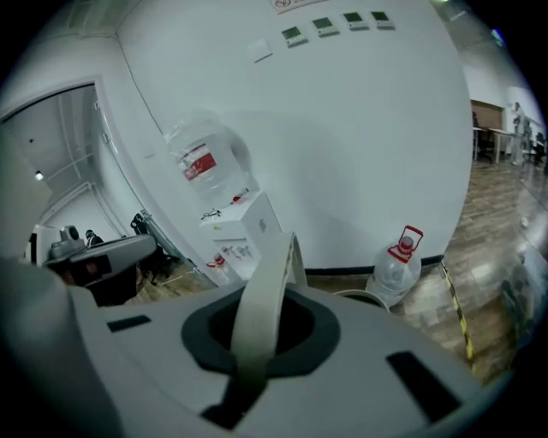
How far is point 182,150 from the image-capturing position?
0.388m

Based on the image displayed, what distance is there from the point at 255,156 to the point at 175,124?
361 mm

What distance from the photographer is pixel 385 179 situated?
0.436 metres

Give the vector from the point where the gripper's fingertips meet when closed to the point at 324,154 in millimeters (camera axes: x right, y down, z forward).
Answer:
(220, -313, 368)

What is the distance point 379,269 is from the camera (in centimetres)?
53.6

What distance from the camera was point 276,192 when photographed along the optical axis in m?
0.654

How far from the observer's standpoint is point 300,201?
640 mm

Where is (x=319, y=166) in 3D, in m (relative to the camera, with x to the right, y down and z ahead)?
(0.204, -0.220, 0.509)

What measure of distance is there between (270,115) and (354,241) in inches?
30.61

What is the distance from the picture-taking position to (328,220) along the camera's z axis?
652mm

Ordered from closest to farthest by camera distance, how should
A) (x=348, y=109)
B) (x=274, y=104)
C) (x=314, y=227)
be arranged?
(x=348, y=109) → (x=274, y=104) → (x=314, y=227)

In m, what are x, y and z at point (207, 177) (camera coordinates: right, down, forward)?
(-0.248, -0.156, 0.457)

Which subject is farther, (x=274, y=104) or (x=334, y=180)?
(x=334, y=180)

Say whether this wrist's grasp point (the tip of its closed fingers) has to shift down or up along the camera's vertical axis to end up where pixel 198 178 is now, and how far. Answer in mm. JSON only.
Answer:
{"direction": "up", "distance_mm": 207}

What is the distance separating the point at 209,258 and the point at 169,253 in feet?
5.470

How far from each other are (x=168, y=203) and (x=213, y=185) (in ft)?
1.936

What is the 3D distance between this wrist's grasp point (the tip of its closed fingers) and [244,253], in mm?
544

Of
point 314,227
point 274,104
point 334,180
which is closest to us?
point 274,104

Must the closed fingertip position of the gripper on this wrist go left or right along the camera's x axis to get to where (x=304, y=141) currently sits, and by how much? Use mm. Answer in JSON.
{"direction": "right", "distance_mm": 138}

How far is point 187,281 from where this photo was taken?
1.401 meters

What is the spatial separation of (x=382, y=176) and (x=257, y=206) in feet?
1.872

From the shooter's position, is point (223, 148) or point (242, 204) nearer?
point (223, 148)

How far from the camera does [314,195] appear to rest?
23.47 inches

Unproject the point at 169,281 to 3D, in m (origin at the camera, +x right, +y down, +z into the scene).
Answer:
(-1.548, 0.965, 1.522)

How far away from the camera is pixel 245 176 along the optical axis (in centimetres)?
57.8

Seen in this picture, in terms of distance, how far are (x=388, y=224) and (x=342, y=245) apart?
0.284m

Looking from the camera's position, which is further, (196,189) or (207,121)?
(196,189)
